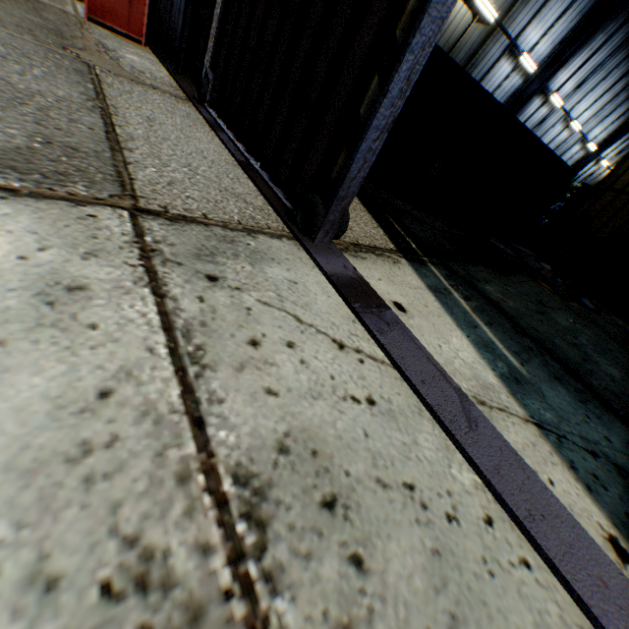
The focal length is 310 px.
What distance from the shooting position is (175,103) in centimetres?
522

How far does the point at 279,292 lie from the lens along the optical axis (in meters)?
2.44

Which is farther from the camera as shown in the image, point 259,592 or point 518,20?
point 518,20

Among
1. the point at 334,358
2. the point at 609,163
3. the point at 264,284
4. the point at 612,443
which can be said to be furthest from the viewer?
the point at 609,163

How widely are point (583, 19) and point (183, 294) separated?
902 inches

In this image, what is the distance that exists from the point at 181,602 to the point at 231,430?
1.94 feet

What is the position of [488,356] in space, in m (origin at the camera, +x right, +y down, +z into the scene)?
(1.78, 0.43, 3.21)

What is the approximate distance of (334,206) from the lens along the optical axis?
305cm

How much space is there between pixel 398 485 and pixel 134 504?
1.20m

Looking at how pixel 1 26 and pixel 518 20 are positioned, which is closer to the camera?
pixel 1 26

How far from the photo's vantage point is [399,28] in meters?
2.45

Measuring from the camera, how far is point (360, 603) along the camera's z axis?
1160 mm

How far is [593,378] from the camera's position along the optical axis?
4.05 meters

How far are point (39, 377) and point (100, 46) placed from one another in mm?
7661

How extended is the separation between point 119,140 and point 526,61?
64.8ft

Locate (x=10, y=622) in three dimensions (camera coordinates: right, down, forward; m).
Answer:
(-0.78, 0.79, 0.81)

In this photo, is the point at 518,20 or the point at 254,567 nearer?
the point at 254,567

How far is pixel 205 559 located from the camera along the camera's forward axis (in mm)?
1064

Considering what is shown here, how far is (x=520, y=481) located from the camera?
1951mm

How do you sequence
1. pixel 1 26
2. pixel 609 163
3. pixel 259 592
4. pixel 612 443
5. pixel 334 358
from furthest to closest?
pixel 609 163, pixel 1 26, pixel 612 443, pixel 334 358, pixel 259 592

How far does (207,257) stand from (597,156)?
3386 centimetres

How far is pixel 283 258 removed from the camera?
286cm

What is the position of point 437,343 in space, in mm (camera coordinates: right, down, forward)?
(1152, 271, 2938)
